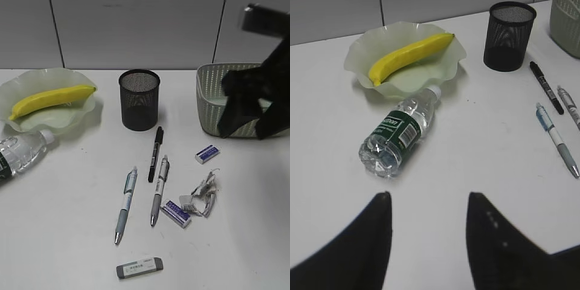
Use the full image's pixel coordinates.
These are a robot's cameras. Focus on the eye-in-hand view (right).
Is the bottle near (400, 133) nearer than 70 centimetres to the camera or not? yes
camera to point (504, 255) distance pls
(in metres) 0.077
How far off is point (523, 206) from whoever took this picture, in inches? 15.3
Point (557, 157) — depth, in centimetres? 43.9
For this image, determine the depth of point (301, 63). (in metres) 0.591
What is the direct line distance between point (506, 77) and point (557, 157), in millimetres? 194
